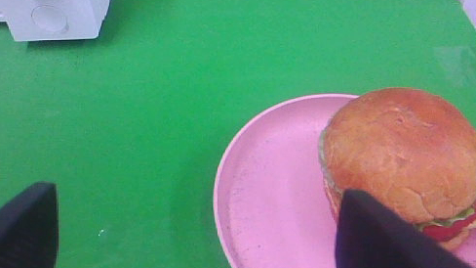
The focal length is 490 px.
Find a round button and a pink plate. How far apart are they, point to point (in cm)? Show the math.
Round button: pixel (49, 18), depth ≈ 50.3 cm
Pink plate: pixel (276, 227), depth ≈ 36.6 cm
Difference in the image plane ≈ 27.7 cm
Depth difference = 50.3 - 36.6 = 13.7 cm
Distance = √(difference in the image plane² + depth difference²) = √(27.7² + 13.7²) = 30.9 cm
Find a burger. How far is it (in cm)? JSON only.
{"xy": [398, 144], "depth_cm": 30.3}
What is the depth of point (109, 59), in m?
0.522
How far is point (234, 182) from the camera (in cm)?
38.8
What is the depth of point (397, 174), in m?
0.298
